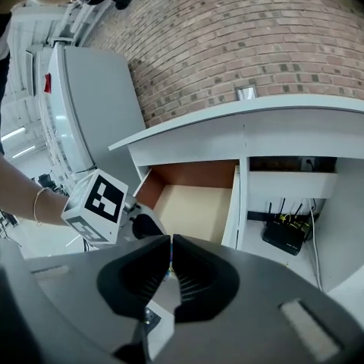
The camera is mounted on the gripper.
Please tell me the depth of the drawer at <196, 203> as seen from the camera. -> 0.353 m
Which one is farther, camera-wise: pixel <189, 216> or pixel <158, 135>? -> pixel <189, 216>
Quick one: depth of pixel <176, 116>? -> 0.756 m
